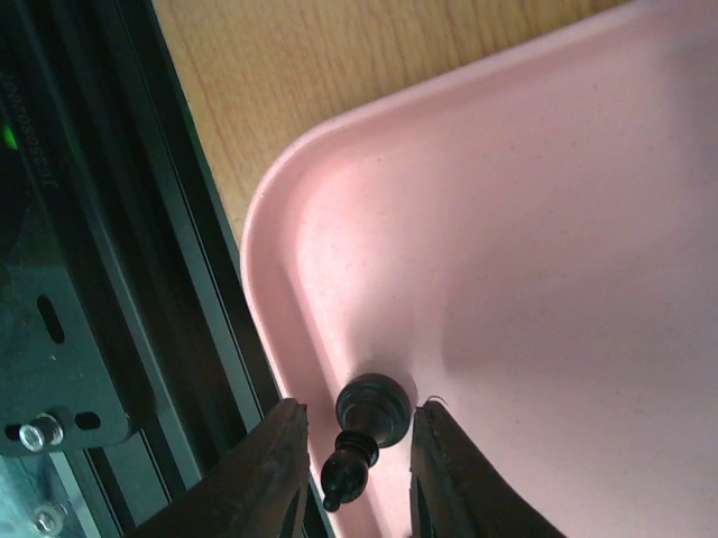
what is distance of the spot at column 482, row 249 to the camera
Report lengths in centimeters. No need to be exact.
10 cm.
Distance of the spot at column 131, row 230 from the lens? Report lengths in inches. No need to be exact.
5 in.
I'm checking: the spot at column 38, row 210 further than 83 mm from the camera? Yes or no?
Yes.
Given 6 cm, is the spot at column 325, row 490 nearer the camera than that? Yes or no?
No.
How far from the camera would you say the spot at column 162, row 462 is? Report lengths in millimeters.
150 mm.
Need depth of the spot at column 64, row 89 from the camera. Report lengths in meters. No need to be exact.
0.13 m.
